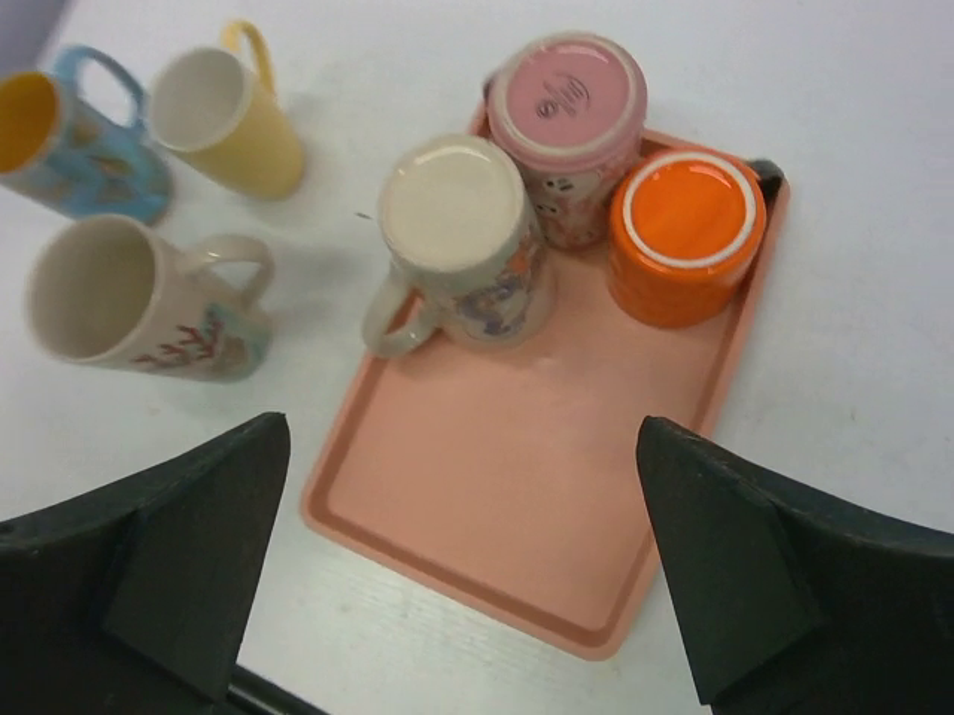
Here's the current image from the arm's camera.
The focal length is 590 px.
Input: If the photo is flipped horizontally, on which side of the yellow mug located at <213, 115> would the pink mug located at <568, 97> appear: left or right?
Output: left
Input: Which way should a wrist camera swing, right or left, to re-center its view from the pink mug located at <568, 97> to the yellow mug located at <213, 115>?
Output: left
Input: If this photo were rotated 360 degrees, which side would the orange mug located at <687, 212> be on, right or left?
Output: right
